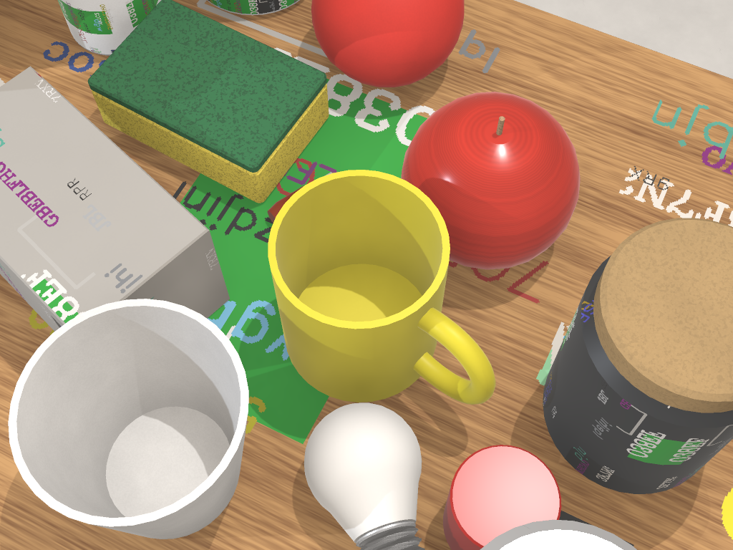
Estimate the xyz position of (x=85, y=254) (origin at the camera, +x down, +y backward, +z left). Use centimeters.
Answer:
(-0.8, -39.3, 11.6)

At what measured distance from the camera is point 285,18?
539mm

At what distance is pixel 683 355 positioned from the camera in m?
0.320

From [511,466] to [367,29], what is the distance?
0.720ft

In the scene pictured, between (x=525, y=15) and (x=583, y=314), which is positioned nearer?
(x=583, y=314)

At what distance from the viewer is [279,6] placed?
534mm

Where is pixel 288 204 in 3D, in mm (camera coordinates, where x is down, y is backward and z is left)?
(-29, -387, 32)

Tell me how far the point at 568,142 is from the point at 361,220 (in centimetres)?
9.8

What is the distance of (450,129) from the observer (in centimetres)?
41.6

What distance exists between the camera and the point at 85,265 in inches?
15.38

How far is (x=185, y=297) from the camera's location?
0.422 meters

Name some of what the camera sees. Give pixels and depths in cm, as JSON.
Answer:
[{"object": "mug", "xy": [366, 275], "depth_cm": 45.9}, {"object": "cup", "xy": [133, 419], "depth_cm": 42.5}]

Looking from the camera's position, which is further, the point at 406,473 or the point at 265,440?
the point at 265,440

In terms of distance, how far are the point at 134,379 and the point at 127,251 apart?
5.6 centimetres

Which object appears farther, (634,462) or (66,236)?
(66,236)

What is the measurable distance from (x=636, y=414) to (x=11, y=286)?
0.296 metres

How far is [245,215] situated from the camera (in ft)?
1.573

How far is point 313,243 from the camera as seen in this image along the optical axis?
0.429m
